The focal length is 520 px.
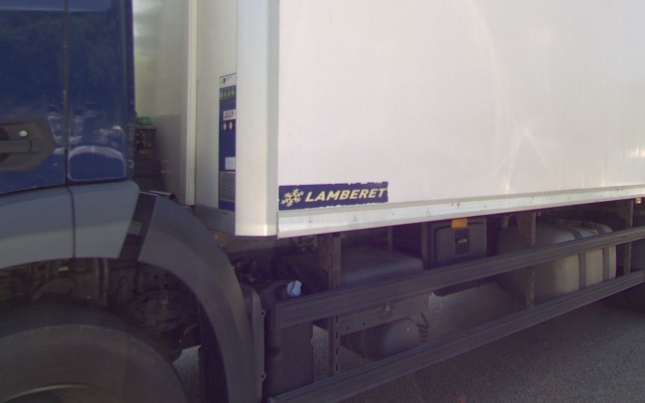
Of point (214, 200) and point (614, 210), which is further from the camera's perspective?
point (614, 210)

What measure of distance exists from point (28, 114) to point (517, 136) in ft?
8.03

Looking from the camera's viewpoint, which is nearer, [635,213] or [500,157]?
[500,157]

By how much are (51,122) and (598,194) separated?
11.2 ft

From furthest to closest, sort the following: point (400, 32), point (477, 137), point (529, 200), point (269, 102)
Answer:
point (529, 200)
point (477, 137)
point (400, 32)
point (269, 102)

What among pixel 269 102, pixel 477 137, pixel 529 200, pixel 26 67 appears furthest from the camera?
pixel 529 200

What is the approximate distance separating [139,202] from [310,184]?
3.06 ft

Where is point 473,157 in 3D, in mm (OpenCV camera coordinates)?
(837, -233, 2771)

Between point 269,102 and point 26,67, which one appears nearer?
point 26,67

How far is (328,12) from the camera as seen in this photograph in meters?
2.14

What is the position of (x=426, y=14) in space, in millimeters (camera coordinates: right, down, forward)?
(514, -889, 2453)

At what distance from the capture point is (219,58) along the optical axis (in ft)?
7.94

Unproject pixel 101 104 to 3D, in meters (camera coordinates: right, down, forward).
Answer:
(-0.73, -0.32, 1.79)

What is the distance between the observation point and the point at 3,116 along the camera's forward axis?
5.44 ft

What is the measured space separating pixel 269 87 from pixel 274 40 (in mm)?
247

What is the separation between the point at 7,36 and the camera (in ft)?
5.31

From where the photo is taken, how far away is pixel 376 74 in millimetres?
2347

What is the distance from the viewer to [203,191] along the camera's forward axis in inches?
100

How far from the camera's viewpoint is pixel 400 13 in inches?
94.7

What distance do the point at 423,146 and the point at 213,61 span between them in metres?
1.09

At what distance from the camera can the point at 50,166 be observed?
1.69 meters

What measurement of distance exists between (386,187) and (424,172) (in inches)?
11.0

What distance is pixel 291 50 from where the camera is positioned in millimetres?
2043
